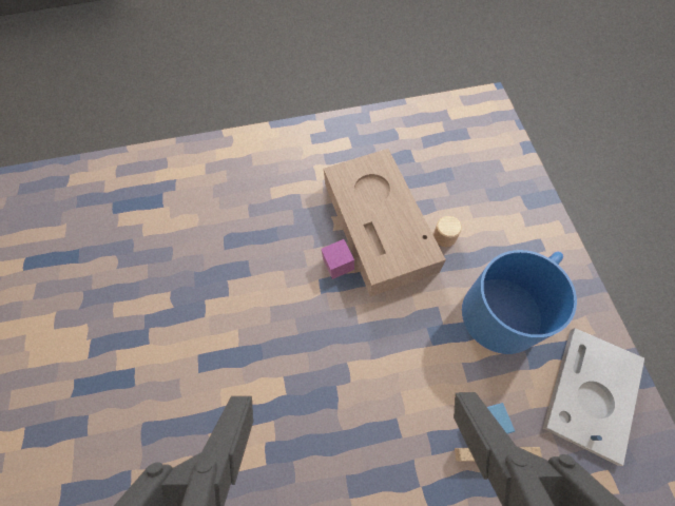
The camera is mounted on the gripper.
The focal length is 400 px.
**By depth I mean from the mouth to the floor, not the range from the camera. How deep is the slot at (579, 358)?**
0.8 centimeters

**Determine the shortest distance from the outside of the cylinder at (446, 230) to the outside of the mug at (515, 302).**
5.1 centimeters

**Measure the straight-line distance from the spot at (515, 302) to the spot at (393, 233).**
14.9 centimeters

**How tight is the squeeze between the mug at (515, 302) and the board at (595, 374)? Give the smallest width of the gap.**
2.7 centimeters

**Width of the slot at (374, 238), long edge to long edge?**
1.1 centimeters

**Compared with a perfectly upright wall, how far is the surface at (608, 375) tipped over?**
90°

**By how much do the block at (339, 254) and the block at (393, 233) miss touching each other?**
0.5 centimeters

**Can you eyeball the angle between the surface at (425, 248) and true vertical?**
90°

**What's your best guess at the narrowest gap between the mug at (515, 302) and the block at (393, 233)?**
3.6 centimeters

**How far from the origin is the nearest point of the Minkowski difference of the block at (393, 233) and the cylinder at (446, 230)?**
1.1 centimeters

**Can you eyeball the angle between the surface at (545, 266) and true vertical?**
1°

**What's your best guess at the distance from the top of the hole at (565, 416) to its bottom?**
0.5 centimeters

